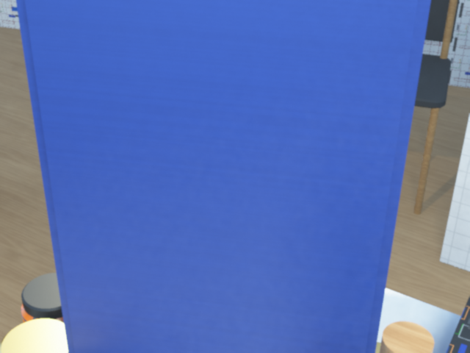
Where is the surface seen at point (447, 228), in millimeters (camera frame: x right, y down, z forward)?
(689, 168, 2352)

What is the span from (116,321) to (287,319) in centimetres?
14.8

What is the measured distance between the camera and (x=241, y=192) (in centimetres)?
52.9

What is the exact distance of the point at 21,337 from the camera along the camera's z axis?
0.69 m

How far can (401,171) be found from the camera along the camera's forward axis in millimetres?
501

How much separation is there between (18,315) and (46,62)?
182.6cm

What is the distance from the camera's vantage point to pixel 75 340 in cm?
64.1

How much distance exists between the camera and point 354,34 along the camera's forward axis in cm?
45.3

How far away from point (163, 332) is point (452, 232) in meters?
1.89

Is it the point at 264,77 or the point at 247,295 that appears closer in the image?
the point at 264,77

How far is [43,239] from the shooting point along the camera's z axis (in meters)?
2.50

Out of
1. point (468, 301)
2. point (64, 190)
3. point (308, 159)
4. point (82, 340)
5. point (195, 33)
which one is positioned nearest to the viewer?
point (195, 33)

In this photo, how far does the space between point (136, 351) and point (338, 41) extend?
33.3cm

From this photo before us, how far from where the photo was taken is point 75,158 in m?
0.54

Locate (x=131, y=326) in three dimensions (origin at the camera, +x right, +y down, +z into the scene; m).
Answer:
(-0.089, 0.128, 0.620)

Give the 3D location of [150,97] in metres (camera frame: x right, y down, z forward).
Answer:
(-0.058, -0.055, 0.502)

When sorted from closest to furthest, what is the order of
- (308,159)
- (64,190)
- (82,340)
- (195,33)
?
1. (195,33)
2. (308,159)
3. (64,190)
4. (82,340)

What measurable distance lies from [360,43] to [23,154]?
2.72 metres

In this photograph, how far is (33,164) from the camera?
293.1 centimetres

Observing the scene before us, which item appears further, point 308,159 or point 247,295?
point 247,295

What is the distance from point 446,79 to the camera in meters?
2.57

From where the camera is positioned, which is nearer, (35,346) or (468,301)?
(35,346)

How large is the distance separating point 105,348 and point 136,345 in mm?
31
